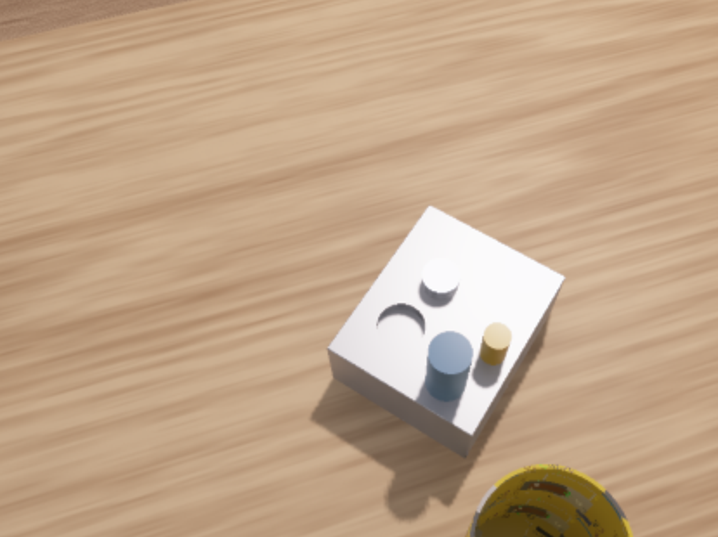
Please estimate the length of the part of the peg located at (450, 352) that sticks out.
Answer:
about 4.2 cm
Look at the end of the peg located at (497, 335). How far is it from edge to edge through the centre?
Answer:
about 1.5 cm
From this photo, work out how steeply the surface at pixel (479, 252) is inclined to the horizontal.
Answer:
about 0 deg
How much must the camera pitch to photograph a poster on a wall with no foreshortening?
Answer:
about 63 deg
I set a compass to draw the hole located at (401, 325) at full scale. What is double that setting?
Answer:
about 2.6 cm
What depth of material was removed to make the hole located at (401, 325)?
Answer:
about 0.8 cm
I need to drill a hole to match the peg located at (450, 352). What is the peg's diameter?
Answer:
about 2.2 cm
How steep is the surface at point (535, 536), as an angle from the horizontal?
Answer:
about 0 deg
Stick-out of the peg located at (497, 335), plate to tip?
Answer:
about 2.3 cm
